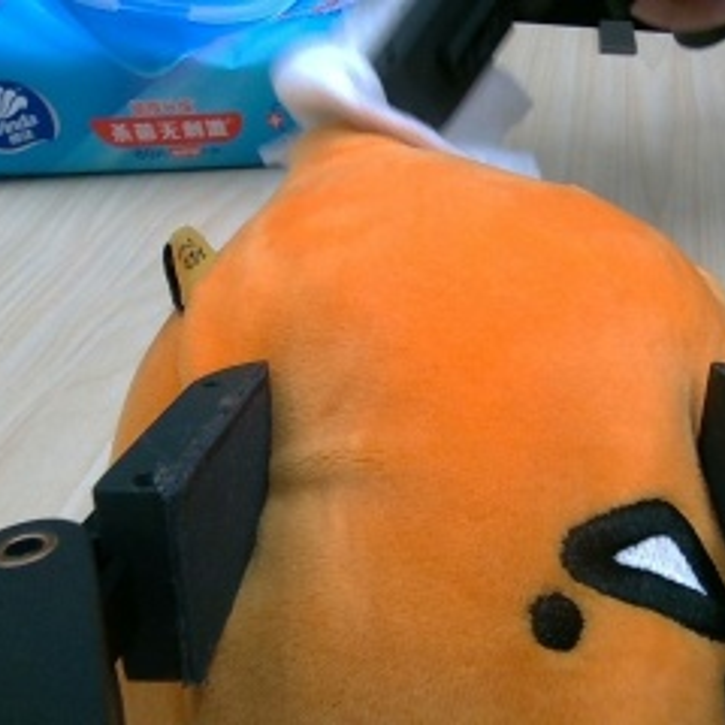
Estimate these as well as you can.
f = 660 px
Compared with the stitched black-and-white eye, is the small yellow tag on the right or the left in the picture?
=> Left
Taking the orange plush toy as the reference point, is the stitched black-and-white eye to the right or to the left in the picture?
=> Right
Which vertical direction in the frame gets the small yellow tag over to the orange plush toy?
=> Down
